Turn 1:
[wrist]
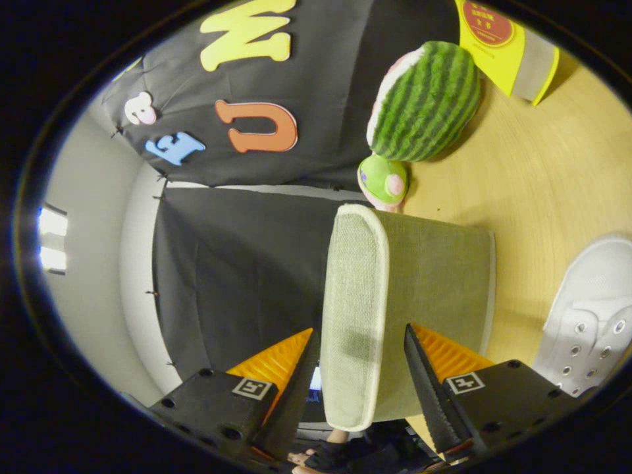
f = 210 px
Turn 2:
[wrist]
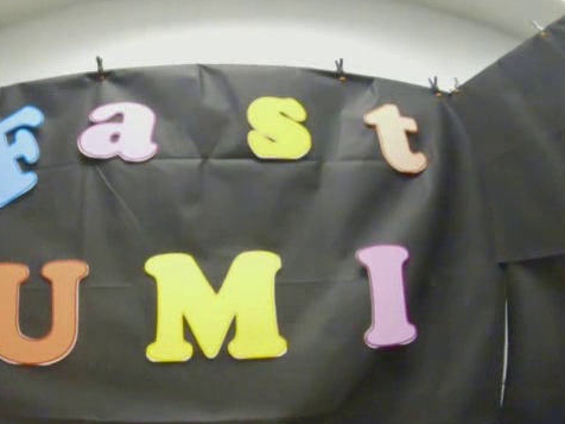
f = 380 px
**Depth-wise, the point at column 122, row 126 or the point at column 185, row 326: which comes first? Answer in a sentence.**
Between the point at column 122, row 126 and the point at column 185, row 326, the one closer to the camera is the point at column 185, row 326.

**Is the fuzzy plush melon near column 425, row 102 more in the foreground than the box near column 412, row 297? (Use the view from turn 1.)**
no

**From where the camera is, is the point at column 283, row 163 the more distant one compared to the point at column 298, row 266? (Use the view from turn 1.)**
no

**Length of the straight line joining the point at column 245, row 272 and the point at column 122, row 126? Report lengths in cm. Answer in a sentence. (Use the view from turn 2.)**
The 3D distance between the point at column 245, row 272 and the point at column 122, row 126 comes to 61.9cm.

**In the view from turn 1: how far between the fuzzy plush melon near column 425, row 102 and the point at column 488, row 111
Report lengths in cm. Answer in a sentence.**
The estimated distance from the point at column 488, row 111 to the fuzzy plush melon near column 425, row 102 is 9.4cm.

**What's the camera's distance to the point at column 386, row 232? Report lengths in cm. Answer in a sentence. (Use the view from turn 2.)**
The picture puts the point at column 386, row 232 at a depth of 108.3cm.

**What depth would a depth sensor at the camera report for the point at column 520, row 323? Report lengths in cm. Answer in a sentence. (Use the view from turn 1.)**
Relative to the camera, the point at column 520, row 323 sits at a depth of 11.7cm.

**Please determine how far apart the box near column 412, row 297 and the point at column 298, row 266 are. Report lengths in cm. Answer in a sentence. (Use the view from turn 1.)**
A string stretched from the box near column 412, row 297 to the point at column 298, row 266 would measure 94.9cm.

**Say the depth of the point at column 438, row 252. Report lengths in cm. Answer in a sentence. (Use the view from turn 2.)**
The camera is separated from the point at column 438, row 252 by 109.1cm.

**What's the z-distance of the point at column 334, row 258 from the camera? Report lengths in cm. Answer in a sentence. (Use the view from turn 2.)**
In camera coordinates, the point at column 334, row 258 has a depth of 103.1cm.

